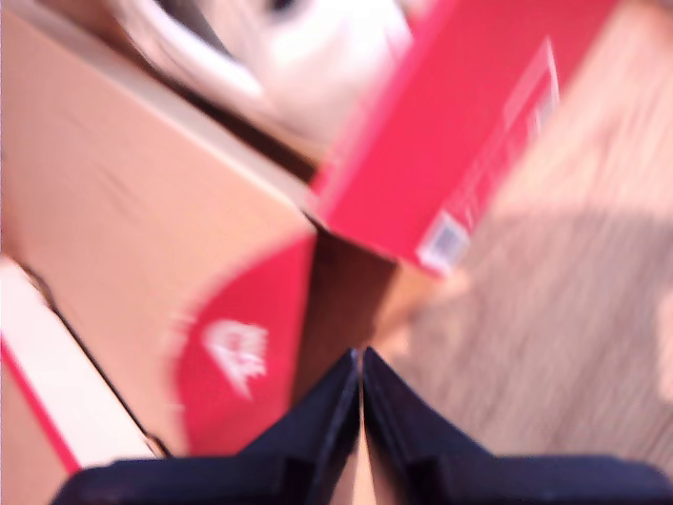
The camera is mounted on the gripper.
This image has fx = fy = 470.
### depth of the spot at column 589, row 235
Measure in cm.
Close to 20.0 cm.

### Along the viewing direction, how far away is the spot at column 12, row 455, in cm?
37.8 cm, roughly.

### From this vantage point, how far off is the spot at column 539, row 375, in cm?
20.0 cm or so.

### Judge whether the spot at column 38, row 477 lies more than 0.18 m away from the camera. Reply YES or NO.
YES

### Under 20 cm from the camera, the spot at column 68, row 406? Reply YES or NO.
NO

